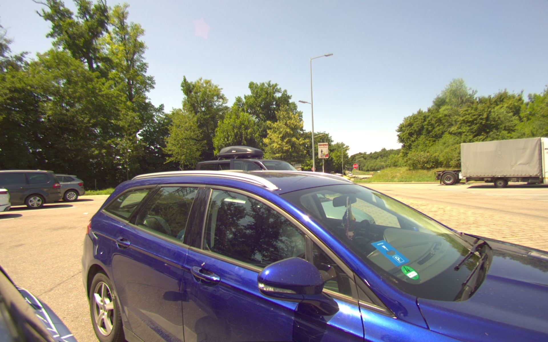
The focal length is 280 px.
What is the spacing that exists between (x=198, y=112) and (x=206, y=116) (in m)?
5.78

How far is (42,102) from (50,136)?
130 inches

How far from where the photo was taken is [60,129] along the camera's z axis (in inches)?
1034

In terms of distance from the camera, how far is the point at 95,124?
83.5 feet

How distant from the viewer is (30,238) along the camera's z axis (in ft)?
22.3

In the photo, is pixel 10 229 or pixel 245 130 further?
pixel 245 130

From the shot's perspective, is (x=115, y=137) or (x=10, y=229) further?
(x=115, y=137)

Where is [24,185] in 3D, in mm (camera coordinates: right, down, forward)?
(-10708, 635, 12438)

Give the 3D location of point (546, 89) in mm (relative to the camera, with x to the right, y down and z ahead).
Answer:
(34180, -9750, 35189)

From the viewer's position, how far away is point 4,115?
20661 mm

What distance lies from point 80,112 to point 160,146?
10410 millimetres

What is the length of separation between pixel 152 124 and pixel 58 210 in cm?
2878

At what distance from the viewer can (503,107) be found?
3865 cm

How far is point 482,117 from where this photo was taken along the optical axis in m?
34.5

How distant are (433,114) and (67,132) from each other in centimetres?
5183

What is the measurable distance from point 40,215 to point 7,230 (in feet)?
10.4

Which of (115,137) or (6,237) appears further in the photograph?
(115,137)

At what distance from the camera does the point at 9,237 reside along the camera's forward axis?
6898 millimetres

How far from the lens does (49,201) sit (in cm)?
1305

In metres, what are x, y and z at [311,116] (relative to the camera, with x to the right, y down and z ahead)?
(4.01, -4.96, 27.10)

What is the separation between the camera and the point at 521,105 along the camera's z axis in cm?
3835

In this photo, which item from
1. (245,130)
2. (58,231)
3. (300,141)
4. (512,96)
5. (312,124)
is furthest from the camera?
(512,96)

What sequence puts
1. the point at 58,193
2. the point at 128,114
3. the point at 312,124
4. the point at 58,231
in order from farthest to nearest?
1. the point at 128,114
2. the point at 312,124
3. the point at 58,193
4. the point at 58,231
